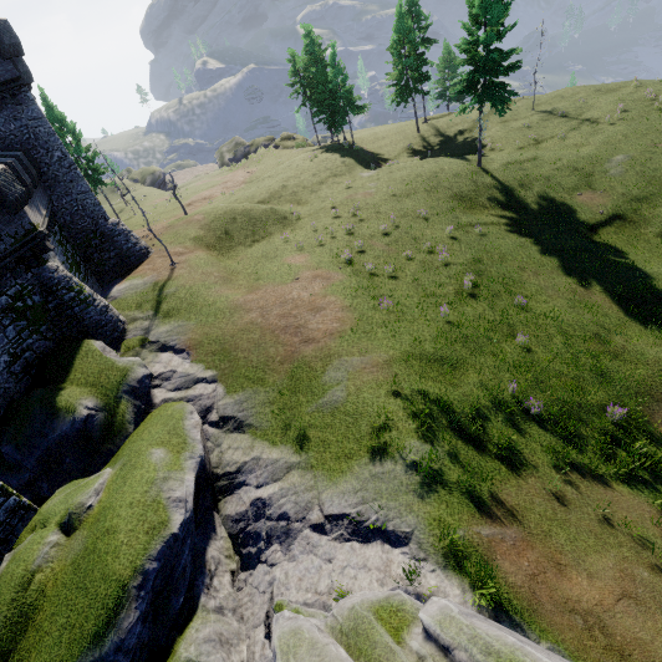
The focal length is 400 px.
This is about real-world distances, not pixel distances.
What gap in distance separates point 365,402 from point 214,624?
7949mm

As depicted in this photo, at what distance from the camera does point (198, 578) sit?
12183 millimetres

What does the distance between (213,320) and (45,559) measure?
12.6m

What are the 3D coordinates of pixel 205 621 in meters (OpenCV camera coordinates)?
(-3.48, 8.00, 11.07)

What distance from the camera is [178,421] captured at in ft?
52.6

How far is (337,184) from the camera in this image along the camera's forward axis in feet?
121

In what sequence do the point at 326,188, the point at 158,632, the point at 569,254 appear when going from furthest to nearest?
the point at 326,188 → the point at 569,254 → the point at 158,632

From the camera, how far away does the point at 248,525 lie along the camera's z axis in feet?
46.0

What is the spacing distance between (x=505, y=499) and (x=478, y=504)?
46.6 inches

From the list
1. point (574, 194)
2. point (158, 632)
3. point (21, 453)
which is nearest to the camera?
point (158, 632)

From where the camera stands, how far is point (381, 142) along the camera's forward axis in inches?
1954

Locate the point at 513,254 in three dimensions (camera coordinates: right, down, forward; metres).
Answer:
(11.20, -4.78, 25.31)

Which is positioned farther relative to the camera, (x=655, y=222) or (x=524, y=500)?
(x=655, y=222)

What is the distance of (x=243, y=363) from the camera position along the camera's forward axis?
18.9 metres

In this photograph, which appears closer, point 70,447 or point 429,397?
point 429,397

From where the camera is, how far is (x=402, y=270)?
77.4 feet

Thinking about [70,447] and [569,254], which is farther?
[569,254]

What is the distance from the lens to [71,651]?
9.29 meters

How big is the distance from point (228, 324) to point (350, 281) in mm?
7126

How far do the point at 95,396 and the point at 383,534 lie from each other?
552 inches

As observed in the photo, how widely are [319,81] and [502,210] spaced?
97.2 ft

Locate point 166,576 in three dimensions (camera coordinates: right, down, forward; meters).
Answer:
(-4.52, 6.68, 10.81)

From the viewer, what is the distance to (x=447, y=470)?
1222cm
